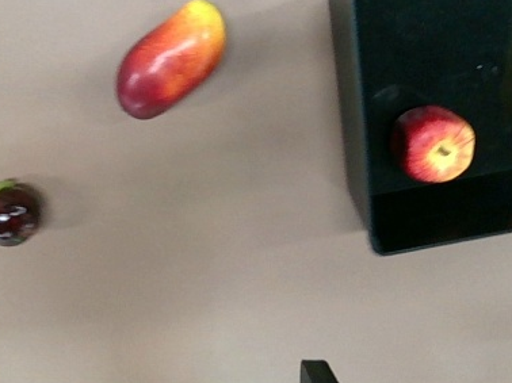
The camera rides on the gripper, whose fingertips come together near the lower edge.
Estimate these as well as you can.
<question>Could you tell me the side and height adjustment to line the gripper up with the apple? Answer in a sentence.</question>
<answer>Shift 23.6 centimetres to the right and 6.5 centimetres up.</answer>
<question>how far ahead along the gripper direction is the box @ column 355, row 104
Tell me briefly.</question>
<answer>About 29.3 centimetres.</answer>
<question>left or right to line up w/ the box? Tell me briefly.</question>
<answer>Right, as far as I can tell.</answer>
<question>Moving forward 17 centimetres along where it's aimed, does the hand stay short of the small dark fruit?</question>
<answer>Yes.</answer>
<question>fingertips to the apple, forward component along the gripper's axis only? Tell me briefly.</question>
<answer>Around 31.6 centimetres to go.</answer>
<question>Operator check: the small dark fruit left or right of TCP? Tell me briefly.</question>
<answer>Should be left.</answer>
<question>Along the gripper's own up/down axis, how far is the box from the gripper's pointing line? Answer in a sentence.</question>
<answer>Go 9.8 centimetres up.</answer>
